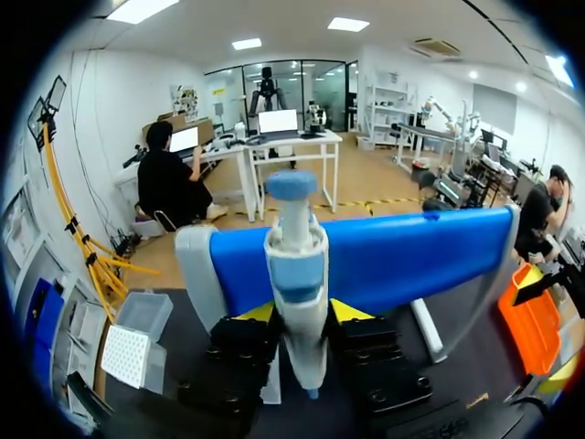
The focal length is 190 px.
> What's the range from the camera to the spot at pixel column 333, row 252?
around 0.101 metres
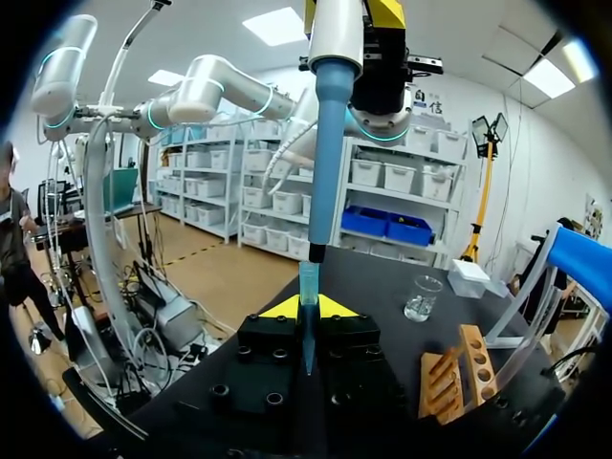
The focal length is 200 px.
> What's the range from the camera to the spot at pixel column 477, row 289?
around 0.400 metres
